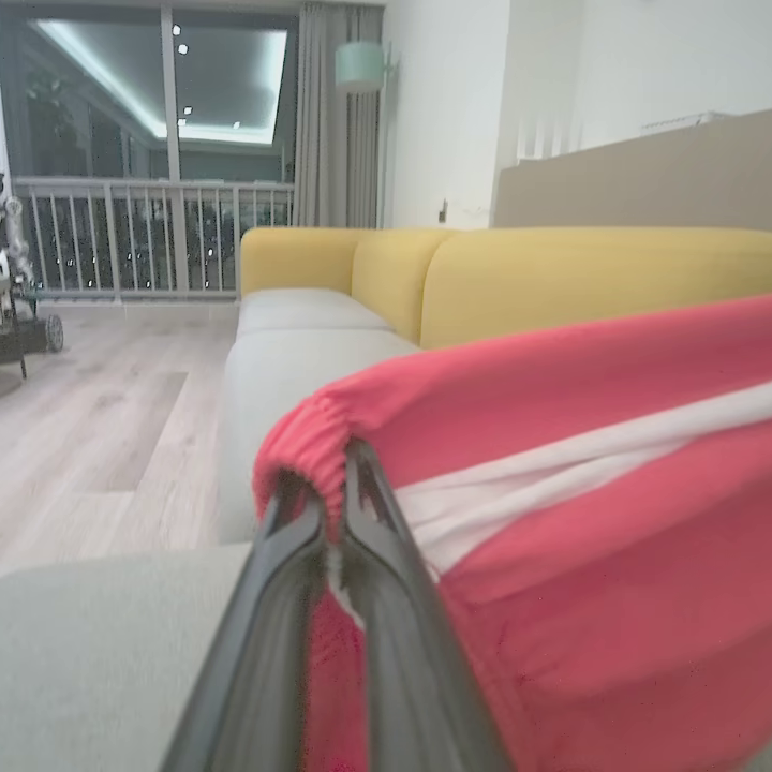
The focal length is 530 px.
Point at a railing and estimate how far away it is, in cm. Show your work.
Position in the image: (131, 237)
Endpoints: (150, 298), (153, 180)
Span in pixels = sqrt((153 - 150)^2 + (298 - 180)^2) = 118 px
Actual span ≈ 77.2 cm
Depth = focal length * actual span / span in pixels = 530 * 77.2 / 118 = 346.7 cm
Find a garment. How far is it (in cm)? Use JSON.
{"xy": [669, 470], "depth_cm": 12.7}
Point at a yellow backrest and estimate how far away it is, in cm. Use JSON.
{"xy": [517, 280], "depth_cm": 111.0}
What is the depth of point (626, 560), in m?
0.130
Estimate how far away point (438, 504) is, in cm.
11.8
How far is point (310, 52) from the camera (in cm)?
322.6
